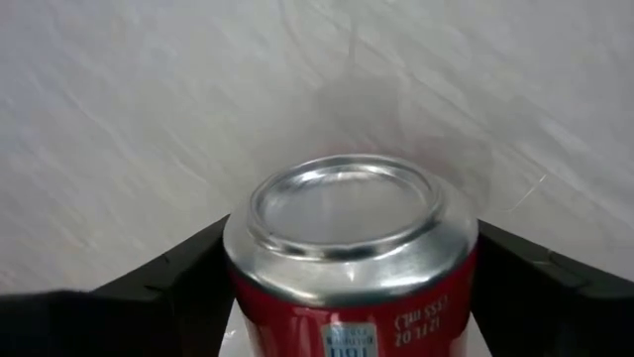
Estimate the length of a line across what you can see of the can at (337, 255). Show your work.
True size ≈ 5.9 cm
Edge pixels: (228, 255), (475, 255)
Apparent size = 475 - 228 = 247 px
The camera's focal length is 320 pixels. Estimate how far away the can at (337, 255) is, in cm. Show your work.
Depth = focal length × true size / apparent size = 320 × 5.9 / 247 = 7.6 cm
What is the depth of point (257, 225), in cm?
8.3
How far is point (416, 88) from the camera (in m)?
0.133
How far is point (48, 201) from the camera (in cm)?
16.9
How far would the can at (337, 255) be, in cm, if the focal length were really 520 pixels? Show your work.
Depth = focal length × true size / apparent size = 520 × 5.9 / 247 = 12.4 cm
